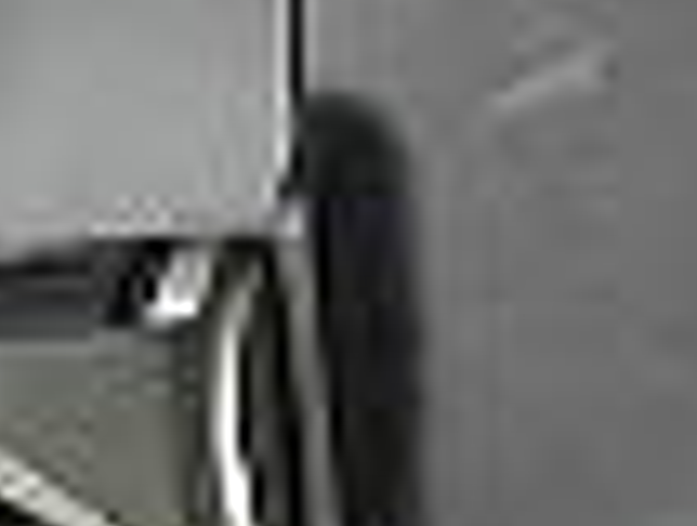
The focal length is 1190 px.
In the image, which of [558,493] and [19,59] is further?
[19,59]

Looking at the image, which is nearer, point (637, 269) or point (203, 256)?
point (203, 256)

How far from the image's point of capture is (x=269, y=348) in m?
0.363

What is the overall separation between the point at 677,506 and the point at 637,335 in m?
0.054

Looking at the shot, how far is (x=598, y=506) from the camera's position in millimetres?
379

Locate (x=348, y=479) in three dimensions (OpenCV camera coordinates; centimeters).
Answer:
(-0.1, 7.3, 39.6)

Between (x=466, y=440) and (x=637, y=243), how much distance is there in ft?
0.275

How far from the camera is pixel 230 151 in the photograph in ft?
1.534

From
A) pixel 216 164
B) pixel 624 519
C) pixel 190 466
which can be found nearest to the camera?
pixel 190 466

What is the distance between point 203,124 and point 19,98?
9.3cm

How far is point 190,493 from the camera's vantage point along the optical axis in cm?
32.8

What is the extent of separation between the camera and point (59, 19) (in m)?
0.513

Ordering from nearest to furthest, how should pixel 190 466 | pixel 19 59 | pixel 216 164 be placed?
pixel 190 466 < pixel 216 164 < pixel 19 59

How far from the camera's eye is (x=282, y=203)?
0.383m

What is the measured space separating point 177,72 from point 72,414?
23.0 cm

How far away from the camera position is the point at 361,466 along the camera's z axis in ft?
1.298

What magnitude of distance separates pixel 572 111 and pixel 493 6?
0.154 ft

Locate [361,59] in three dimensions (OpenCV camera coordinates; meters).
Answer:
(0.004, -0.072, 0.423)

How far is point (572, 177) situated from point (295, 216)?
9.3 centimetres

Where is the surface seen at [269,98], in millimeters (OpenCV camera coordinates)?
(-32, -65, 467)

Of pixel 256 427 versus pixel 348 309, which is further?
pixel 348 309

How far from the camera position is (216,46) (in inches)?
19.01

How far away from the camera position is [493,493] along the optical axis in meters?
0.387
